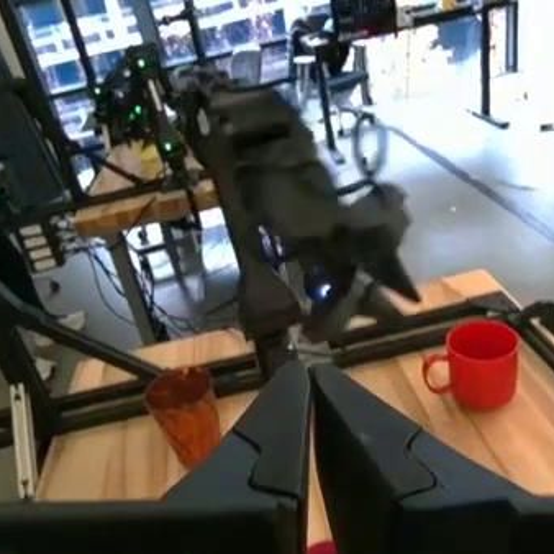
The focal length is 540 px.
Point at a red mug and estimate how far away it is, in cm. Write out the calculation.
Position in the image: (481, 358)
Opposite edges: (424, 359), (519, 368)
Span in the image = sqrt((519 - 424)**2 + (368 - 359)**2) = 95 px
Actual span ~ 13.1 cm
Distance = focal length * actual span / span in the image = 540 * 13.1 / 95 = 74.5 cm
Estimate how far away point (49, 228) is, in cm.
184.0
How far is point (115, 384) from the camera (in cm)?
86.9
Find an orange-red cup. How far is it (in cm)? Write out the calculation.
Position in the image: (179, 394)
Opposite edges: (161, 430), (214, 398)
Span in the image = sqrt((214 - 161)**2 + (430 - 398)**2) = 62 px
Actual span ~ 7.8 cm
Distance = focal length * actual span / span in the image = 540 * 7.8 / 62 = 67.9 cm
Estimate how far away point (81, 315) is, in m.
2.807
